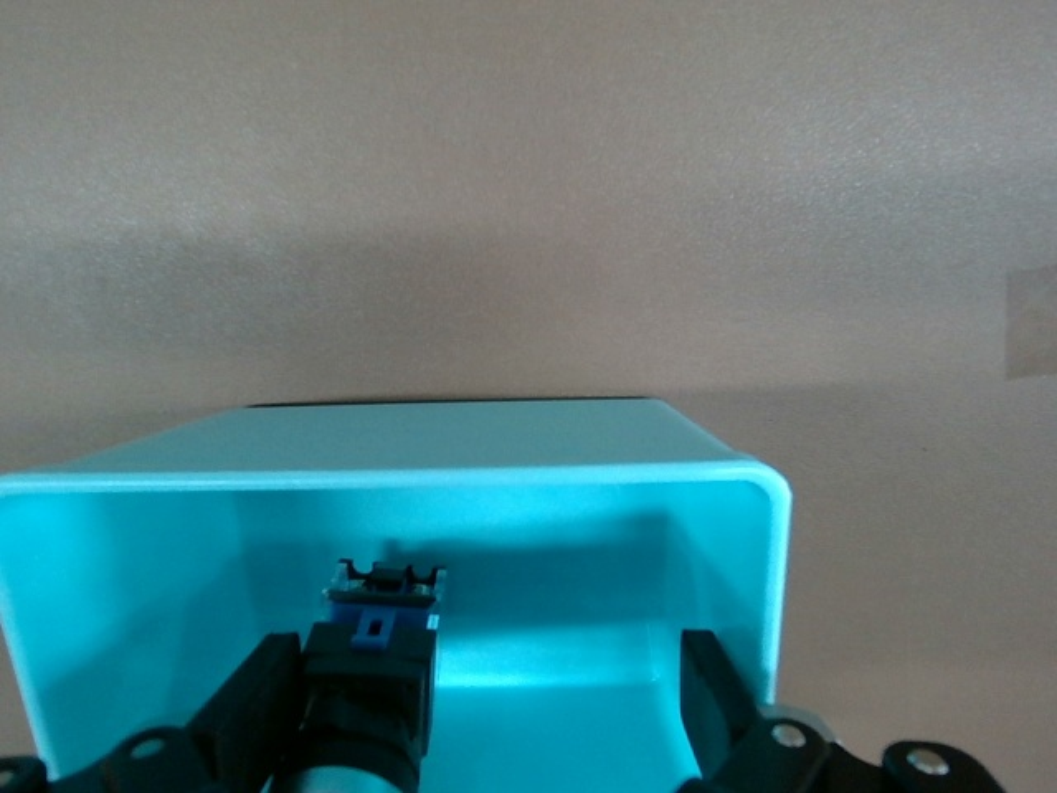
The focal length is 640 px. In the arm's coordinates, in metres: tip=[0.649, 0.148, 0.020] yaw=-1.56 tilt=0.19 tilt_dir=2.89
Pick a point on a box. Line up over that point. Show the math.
Box: at (725, 496)
Spot straight below the gripper: (503, 587)
Offset right in the image: about 0.053 m
Offset up in the image: about 0.047 m
Image right, in the arm's axes = (cos(yaw), sin(yaw)) = (cos(-1.56), sin(-1.56)) = (0.011, -1.000)
Image up, in the arm's axes = (-sin(yaw), cos(yaw)) = (1.000, 0.011)
Move = offset right * image right + offset up * image up = 0.053 * (0.011, -1.000) + 0.047 * (1.000, 0.011) = (0.048, -0.052) m
Target = tip + move = (0.649, 0.148) + (0.048, -0.052) = (0.697, 0.096) m
Distance to move = sqrt(0.048^2 + (-0.052)^2) = 0.071 m
Lined up before moving (within 0.02 m)? 0.071 >= 0.02, so no
